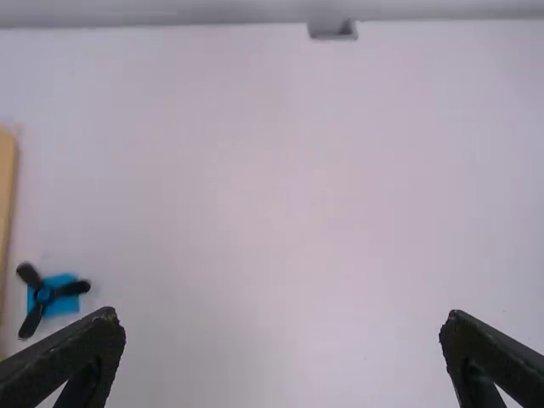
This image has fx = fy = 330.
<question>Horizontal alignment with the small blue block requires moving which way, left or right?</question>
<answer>Left.</answer>
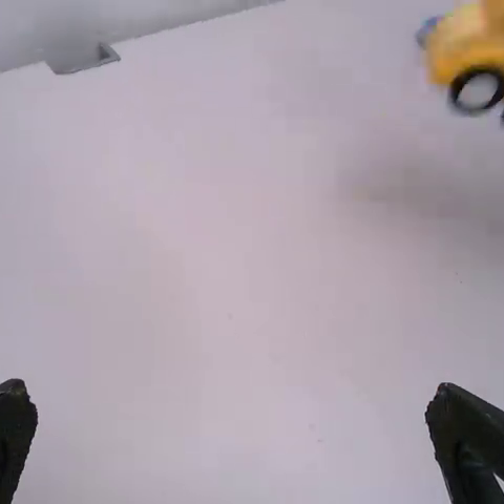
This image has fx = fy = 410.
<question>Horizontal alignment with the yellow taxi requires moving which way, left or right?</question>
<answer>Right.</answer>
